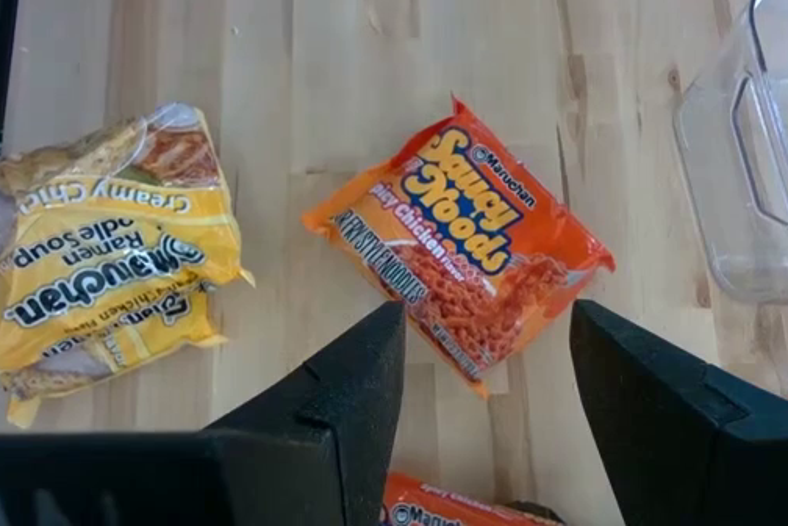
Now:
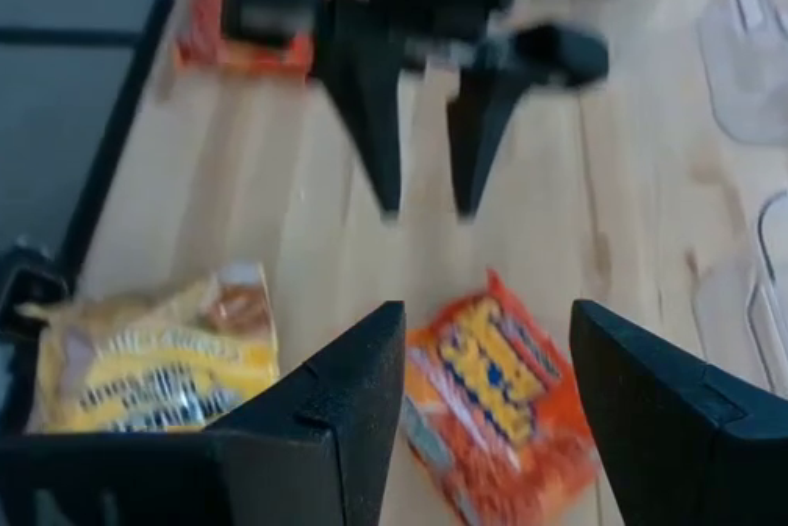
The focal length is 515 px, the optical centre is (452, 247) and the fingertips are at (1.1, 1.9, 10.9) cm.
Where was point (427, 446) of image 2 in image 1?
[398, 280]
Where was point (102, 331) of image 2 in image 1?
[24, 188]
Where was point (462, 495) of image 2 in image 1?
[438, 324]
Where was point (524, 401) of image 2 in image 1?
[497, 229]
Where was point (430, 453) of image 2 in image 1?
[402, 286]
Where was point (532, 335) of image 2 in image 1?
[503, 162]
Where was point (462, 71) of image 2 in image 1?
out of view
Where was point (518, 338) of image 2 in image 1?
[487, 166]
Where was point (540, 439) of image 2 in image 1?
[515, 265]
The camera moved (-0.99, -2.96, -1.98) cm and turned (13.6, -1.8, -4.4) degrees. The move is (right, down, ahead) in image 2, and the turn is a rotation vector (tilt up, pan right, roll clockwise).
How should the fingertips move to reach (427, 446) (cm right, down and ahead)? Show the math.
Same point in image 1: (398, 280)
Lens distortion: small
With the camera's turn undone = (398, 280) rotated by (-13.6, 1.8, 4.4) degrees = (405, 403)
Disparity in y = 403 - 446 = -43 px
Pixels from centre = 403 - 247 = 156 px
Depth = (focal length · move down - pixels from centre · move ahead) / disparity = (515 · (-2.96) - 156 · (-1.98)) / (-43) = (-1524.4 - (-308.88)) / (-43) = -1215.52 / (-43) = 28.3 cm
Right of the camera = (x - centre x) · depth / focal length = (427 - 452) · 28.3 / 515 = -1.4 cm
Down from the camera = (y - centre y) · depth / focal length = (446 - 247) · 28.3 / 515 = 10.9 cm
Offset = (right, down, depth) - fingertips = (-1.4, 10.9, 28.3) - (1.1, 1.9, 10.9) = (-2.5, 9.0, 17.4) cm
If I closed now, would that point be between the fingertips? no
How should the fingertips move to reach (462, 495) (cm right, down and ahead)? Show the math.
Same point in image 1: (438, 324)
Lens distortion: small
With the camera's turn undone = (438, 324) rotated by (-13.6, 1.8, 4.4) degrees = (443, 455)
Disparity in y = 455 - 495 = -40 px
Pixels from centre = 455 - 247 = 208 px
Depth = (focal length · move down - pixels from centre · move ahead) / disparity = (515 · (-2.96) - 208 · (-1.98)) / (-40) = (-1524.4 - (-411.84)) / (-40) = -1112.56 / (-40) = 27.8 cm
Right of the camera = (x - centre x) · depth / focal length = (462 - 452) · 27.8 / 515 = 0.5 cm
Down from the camera = (y - centre y) · depth / focal length = (495 - 247) · 27.8 / 515 = 13.4 cm
Offset = (right, down, depth) - fingertips = (0.5, 13.4, 27.8) - (1.1, 1.9, 10.9) = (-0.6, 11.5, 16.9) cm
If I closed now, would that point be between the fingertips? no
